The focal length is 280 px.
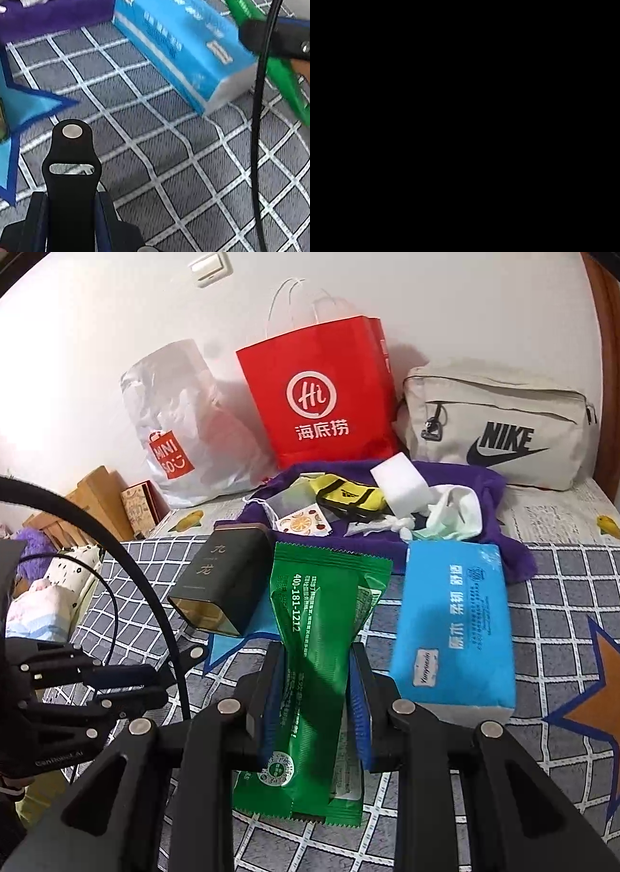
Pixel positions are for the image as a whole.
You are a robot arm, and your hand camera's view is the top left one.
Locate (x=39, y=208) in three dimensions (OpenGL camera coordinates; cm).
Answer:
(-4.1, -3.1, -9.4)

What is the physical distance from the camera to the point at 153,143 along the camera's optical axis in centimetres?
24.0

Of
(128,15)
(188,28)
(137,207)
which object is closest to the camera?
(137,207)

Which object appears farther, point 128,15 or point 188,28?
point 128,15

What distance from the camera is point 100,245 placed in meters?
0.093

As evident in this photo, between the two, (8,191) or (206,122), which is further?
(206,122)

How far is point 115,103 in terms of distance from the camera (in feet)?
0.846

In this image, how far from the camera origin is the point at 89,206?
11.2 centimetres

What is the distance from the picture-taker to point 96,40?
0.987 feet

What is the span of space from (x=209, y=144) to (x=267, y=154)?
71 mm

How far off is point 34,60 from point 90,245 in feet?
0.696

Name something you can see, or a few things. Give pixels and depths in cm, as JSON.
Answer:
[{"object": "purple towel", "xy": [38, 17], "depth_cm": 26.1}]

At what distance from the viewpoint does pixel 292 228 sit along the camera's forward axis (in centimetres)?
23.2

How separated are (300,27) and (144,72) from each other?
188mm

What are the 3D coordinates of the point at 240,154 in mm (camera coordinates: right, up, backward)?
(85, -27, -267)

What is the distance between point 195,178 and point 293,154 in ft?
0.397

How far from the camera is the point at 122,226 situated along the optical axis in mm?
95

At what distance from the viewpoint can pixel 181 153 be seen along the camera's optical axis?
0.244m
